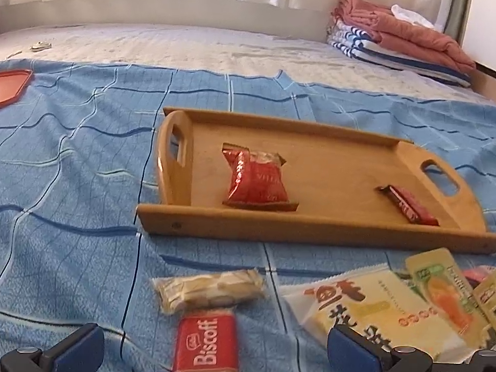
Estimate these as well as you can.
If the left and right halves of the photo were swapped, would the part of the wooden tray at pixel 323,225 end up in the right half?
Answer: no
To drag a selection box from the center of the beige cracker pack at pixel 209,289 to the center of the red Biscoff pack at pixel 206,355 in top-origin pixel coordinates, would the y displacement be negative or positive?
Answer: positive
